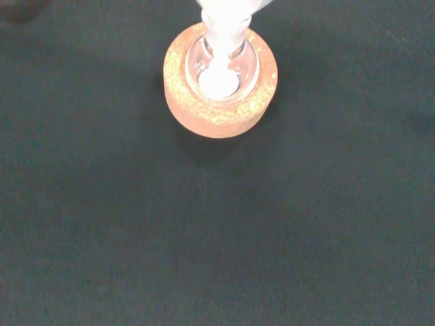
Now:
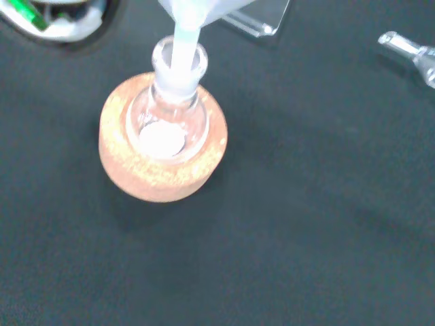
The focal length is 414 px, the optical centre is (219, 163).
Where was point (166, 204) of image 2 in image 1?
[232, 138]
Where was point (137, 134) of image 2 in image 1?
[196, 81]
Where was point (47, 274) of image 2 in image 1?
[145, 208]
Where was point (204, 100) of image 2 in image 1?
[251, 40]
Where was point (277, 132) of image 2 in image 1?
[326, 55]
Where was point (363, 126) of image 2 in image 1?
[414, 34]
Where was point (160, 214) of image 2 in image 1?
[227, 148]
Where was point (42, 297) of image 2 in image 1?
[145, 226]
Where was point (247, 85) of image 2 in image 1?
[291, 14]
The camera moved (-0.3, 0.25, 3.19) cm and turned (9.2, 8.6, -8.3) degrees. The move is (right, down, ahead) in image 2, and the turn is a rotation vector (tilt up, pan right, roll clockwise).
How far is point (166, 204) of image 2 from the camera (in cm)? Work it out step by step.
Match in image 1: (232, 138)
Lens distortion: small
Corrected for the turn = (232, 138) rotated by (-9.2, -8.6, 8.3) degrees = (168, 202)
Parallax in x = 168 - 166 = 2 px, too small to triangulate
Depth ≈ 26.6 cm
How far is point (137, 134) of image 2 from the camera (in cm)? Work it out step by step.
Match in image 1: (196, 81)
Lens distortion: small
Corrected for the turn = (196, 81) rotated by (-9.2, -8.6, 8.3) degrees = (141, 141)
Parallax in y = 141 - 134 = 7 px, too small to triangulate
Depth ≈ 24.2 cm
